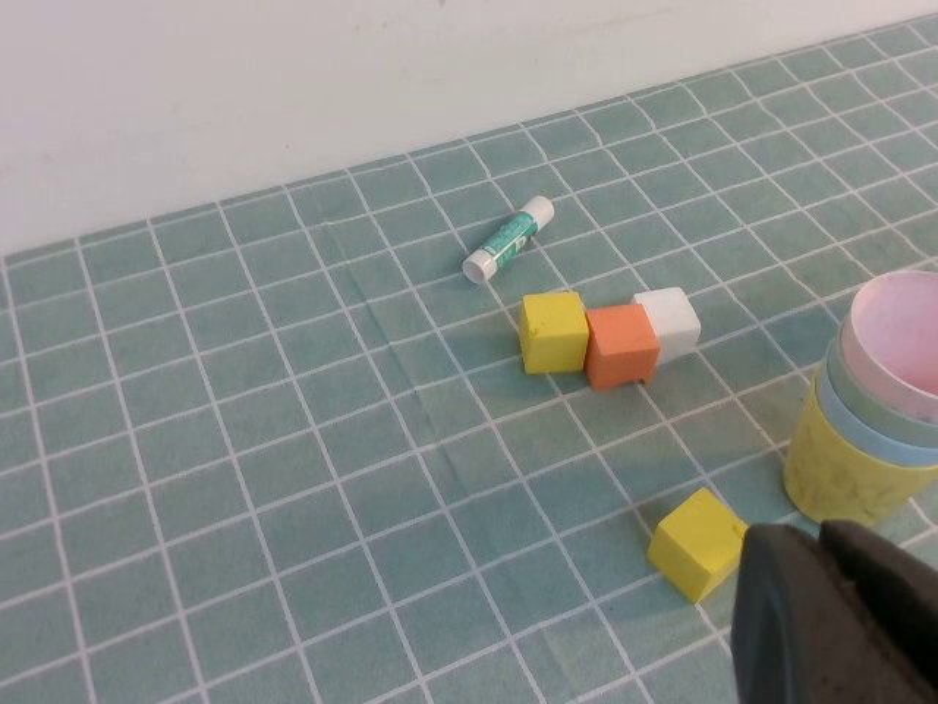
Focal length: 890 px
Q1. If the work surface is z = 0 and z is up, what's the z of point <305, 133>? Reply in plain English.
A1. It's 35 millimetres up.

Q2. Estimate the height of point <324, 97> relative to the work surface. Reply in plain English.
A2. Its height is 60 millimetres.

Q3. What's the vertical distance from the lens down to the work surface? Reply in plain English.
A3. It's 423 millimetres up.

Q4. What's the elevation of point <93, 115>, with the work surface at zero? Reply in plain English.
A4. Its height is 82 millimetres.

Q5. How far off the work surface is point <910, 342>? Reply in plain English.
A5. Its height is 121 millimetres.

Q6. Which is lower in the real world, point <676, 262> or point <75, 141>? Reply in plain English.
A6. Point <676, 262> is lower.

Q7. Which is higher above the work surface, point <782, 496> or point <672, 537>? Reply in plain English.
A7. It's point <672, 537>.

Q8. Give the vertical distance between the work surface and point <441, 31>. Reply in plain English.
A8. It's 89 millimetres up.

